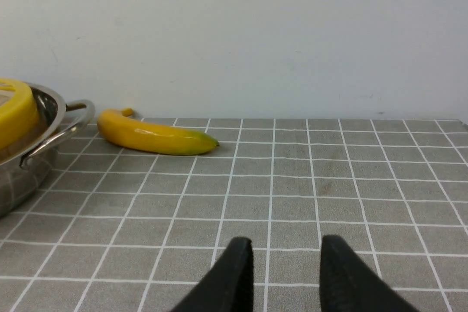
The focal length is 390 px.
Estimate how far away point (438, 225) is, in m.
0.389
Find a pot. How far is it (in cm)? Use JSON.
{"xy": [16, 177], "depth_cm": 37.5}
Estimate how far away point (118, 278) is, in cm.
33.2
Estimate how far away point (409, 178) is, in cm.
46.1
